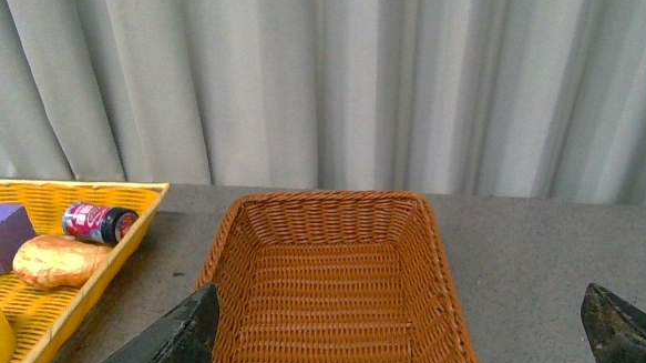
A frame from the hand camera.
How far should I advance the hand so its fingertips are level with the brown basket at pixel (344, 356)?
about 0.199m
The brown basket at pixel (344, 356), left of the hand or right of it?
left
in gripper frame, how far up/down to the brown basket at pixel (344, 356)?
down by 0.260m
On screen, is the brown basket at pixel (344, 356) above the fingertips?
no
